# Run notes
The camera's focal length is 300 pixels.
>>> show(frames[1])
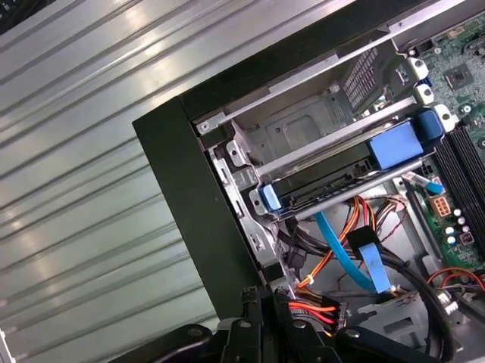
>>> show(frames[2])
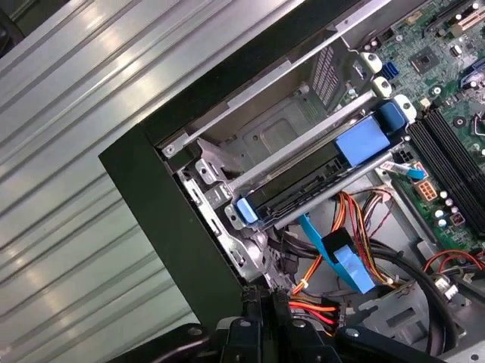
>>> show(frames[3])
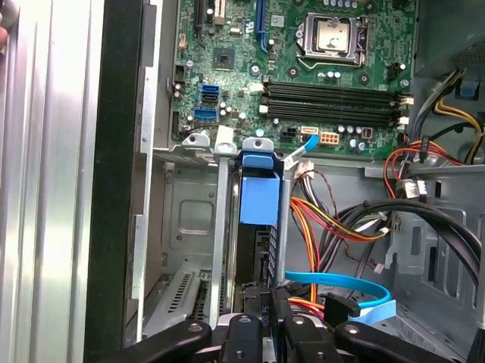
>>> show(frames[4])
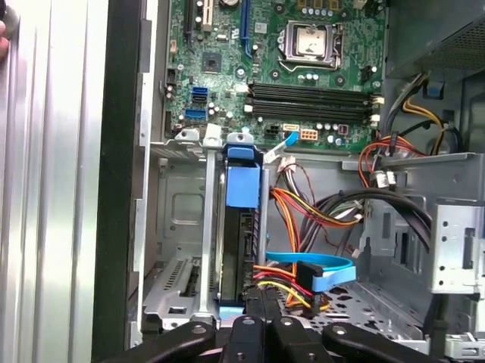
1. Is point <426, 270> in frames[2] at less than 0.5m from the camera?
Yep
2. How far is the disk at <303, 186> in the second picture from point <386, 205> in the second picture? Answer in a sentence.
The direct distance between the disk at <303, 186> in the second picture and point <386, 205> in the second picture works out to 0.176m.
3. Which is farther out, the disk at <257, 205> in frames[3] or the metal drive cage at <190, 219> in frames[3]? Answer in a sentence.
Between the disk at <257, 205> in frames[3] and the metal drive cage at <190, 219> in frames[3], the one lying at greater depth is the metal drive cage.
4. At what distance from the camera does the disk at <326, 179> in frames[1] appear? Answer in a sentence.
The range from the camera to the disk at <326, 179> in frames[1] is 0.196m.
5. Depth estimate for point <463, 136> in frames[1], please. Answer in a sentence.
Point <463, 136> in frames[1] sits 0.302m from the camera.
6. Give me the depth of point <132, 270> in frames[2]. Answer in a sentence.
The estimated depth of point <132, 270> in frames[2] from the camera is 0.384m.
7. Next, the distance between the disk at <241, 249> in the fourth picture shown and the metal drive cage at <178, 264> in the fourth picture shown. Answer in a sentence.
In the real scene, the disk at <241, 249> in the fourth picture shown and the metal drive cage at <178, 264> in the fourth picture shown are separated by 0.135m, point to point.
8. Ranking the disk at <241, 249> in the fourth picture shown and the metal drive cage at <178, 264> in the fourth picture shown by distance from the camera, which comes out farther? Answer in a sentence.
Checking the disk at <241, 249> in the fourth picture shown against the metal drive cage at <178, 264> in the fourth picture shown, the farther from the camera turns out to be the metal drive cage.
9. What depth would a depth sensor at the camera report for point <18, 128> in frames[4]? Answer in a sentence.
The camera depth at point <18, 128> in frames[4] is 0.339m.
